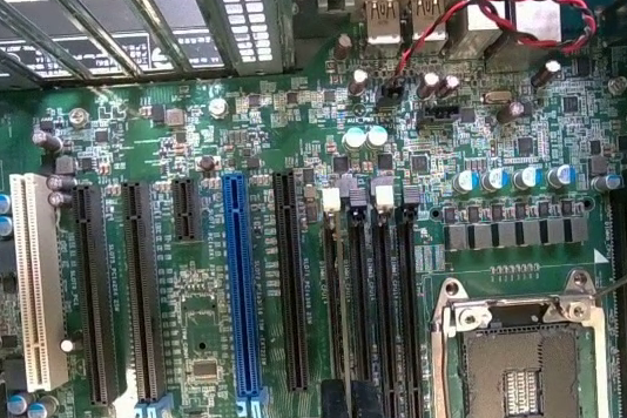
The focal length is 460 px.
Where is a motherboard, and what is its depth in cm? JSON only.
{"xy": [207, 248], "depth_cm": 19.8}
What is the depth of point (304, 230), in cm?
19.8
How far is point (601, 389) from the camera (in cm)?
20.2
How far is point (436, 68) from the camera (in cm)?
19.6
